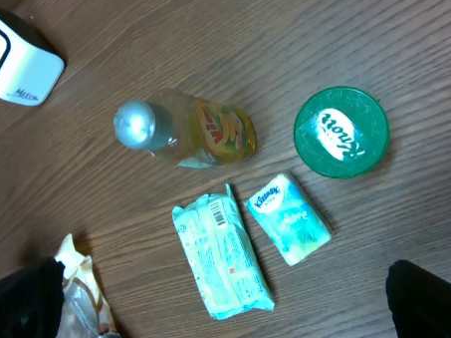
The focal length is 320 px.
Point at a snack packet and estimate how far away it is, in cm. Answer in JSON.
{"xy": [208, 222], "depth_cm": 34.1}
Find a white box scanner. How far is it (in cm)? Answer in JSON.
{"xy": [0, 49], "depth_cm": 40.3}
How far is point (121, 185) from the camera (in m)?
0.41
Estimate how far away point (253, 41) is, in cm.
33.8
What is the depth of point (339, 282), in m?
0.31
